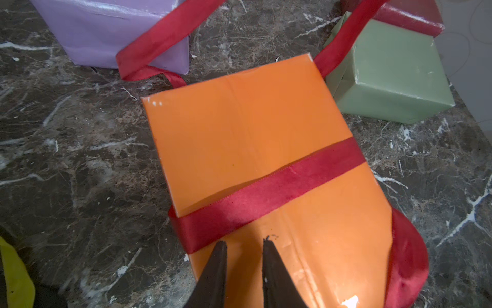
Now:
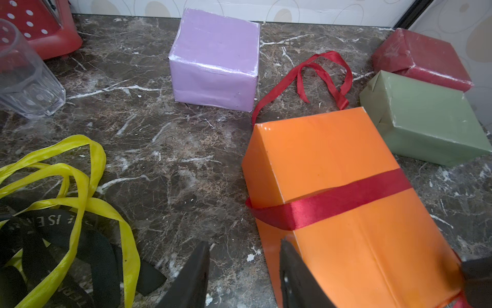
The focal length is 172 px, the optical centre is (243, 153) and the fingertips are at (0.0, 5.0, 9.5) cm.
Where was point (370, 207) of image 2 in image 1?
[307, 198]
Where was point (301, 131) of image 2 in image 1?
[214, 100]
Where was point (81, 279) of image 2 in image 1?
out of view
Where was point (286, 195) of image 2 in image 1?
[180, 204]
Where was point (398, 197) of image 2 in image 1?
[345, 177]
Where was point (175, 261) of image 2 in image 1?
[88, 277]
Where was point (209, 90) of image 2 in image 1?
[114, 46]
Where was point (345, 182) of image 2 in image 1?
[273, 168]
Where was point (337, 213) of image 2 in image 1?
[256, 217]
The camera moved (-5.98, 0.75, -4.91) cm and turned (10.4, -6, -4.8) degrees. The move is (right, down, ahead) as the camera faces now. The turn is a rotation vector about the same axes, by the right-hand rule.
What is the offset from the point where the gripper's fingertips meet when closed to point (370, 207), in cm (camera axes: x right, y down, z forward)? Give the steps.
In image 1: (307, 198)
Lens distortion: small
With the camera's turn undone = (307, 198) rotated by (-10.4, 6, 4.8) degrees = (328, 243)
Shift in x = 328 - 370 = -42 px
Pixels from centre = 328 - 243 = 85 px
Depth = (focal length × move right - pixels from centre × move ahead) / shift = (172 × (-5.98) - 85 × (-4.91)) / (-42) = (-1028.56 - (-417.35)) / (-42) = -611.21 / (-42) = 14.6 cm
Right of the camera ≈ 10.8 cm
Down from the camera ≈ 4.3 cm
Offset = (right, down, depth) - fingertips = (10.8, 4.3, 14.6) - (0.0, 5.0, 9.5) = (10.8, -0.7, 5.1) cm
If I closed now, would that point be between the fingertips? no
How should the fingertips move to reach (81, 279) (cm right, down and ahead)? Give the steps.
In image 1: out of view, so can't triangulate
Estimated depth ≈ 18.8 cm
Right of the camera ≈ -17.7 cm
Down from the camera ≈ 12.9 cm
Offset = (right, down, depth) - fingertips = (-17.7, 12.9, 18.8) - (0.0, 5.0, 9.5) = (-17.7, 7.9, 9.3) cm
If I closed now, would that point be between the fingertips? no
